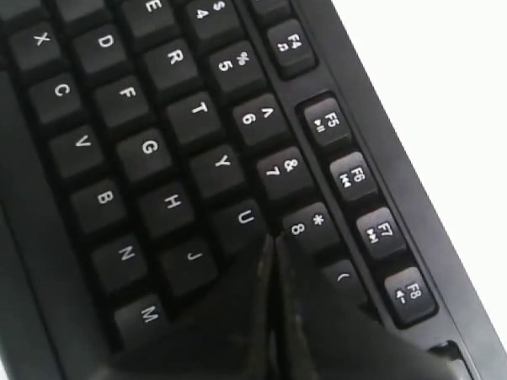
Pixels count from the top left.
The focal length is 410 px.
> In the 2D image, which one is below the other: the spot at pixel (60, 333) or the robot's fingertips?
The spot at pixel (60, 333)
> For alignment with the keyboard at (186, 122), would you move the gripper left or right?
Left
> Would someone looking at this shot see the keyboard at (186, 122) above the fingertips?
Yes
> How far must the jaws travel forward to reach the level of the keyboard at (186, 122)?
2.8 cm
